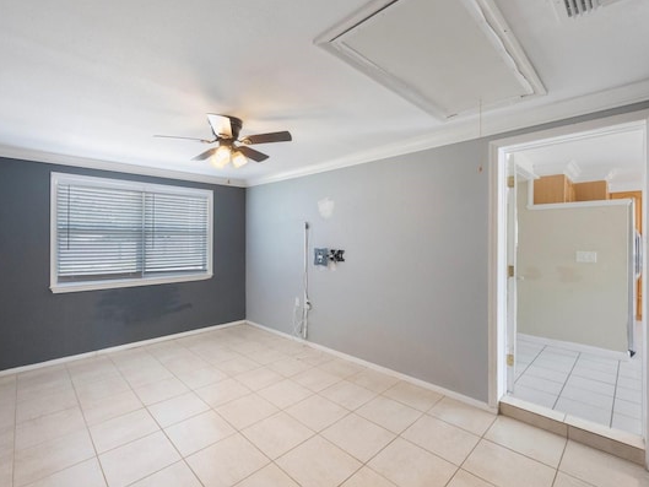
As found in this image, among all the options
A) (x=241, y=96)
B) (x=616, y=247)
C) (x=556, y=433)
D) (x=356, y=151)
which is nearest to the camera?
(x=241, y=96)

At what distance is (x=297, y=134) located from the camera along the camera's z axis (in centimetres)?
275

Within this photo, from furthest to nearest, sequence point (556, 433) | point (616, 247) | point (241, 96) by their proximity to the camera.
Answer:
point (616, 247) → point (556, 433) → point (241, 96)

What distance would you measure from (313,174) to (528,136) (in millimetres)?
2291

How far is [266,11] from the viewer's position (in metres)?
1.24

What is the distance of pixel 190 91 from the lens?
1.88 meters

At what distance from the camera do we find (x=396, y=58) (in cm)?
163

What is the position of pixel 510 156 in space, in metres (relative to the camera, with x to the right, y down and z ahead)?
(1.57, -0.75, 2.77)

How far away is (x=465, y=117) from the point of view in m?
2.47

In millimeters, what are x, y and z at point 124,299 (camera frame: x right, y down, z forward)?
(-2563, 718, 3701)

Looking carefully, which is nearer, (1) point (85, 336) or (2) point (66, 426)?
(2) point (66, 426)

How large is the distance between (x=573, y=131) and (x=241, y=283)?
437 centimetres

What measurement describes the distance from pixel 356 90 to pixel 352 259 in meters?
2.01

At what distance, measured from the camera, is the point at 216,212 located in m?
4.67

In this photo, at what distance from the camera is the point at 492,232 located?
262 centimetres

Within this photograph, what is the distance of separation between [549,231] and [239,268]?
4462 millimetres

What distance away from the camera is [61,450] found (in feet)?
6.27

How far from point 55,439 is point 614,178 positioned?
7.43 meters

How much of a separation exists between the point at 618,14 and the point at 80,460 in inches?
144

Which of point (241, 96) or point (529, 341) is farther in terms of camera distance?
point (529, 341)

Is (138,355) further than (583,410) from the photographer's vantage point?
Yes

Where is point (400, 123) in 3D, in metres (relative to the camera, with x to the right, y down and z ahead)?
(0.61, -0.99, 2.58)

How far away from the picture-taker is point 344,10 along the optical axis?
1.26 meters
